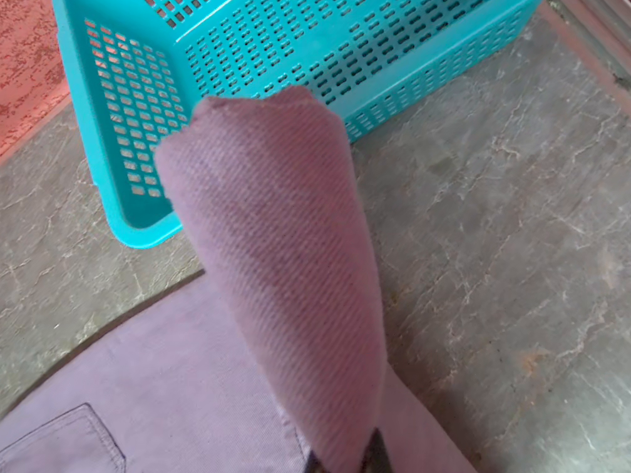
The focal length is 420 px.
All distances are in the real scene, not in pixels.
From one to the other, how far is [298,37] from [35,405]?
422 millimetres

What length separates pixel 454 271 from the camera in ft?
1.005

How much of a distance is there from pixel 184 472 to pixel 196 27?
15.16 inches

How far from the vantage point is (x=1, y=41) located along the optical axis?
43.4 cm

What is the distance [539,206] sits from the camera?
0.289 meters

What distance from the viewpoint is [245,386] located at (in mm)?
358

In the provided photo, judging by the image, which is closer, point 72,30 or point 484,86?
point 484,86

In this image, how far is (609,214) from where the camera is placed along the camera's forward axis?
0.893 ft

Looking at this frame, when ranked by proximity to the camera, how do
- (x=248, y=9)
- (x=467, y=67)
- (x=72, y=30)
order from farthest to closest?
(x=248, y=9)
(x=72, y=30)
(x=467, y=67)

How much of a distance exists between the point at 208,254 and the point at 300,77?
1.044 feet

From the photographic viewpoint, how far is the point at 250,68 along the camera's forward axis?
39.5 cm

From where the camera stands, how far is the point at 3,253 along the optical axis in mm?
497

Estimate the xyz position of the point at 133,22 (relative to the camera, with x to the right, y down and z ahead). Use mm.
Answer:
(-170, -189, 400)

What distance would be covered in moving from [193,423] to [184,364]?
46 millimetres

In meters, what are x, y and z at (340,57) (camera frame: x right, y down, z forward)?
(0.022, -0.146, 0.361)

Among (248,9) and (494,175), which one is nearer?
(494,175)

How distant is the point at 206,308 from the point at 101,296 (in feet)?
0.404

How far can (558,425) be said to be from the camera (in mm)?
269

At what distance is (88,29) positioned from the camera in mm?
359

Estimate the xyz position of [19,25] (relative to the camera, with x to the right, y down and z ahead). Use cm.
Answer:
(-29.2, -19.7, 42.8)

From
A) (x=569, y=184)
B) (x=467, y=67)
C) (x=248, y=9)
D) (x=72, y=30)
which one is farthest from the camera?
(x=248, y=9)

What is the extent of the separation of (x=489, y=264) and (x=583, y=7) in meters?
0.208

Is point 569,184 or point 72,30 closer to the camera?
point 569,184
